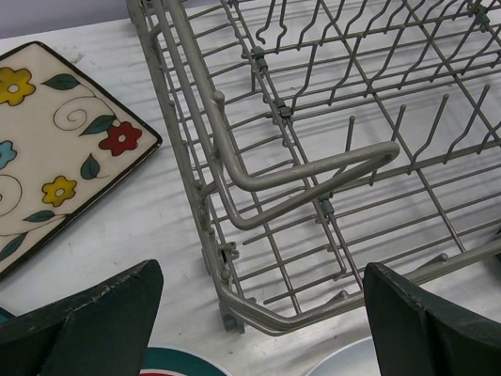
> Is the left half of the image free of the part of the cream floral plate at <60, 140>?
no
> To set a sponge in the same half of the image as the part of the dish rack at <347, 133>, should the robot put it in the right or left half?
right
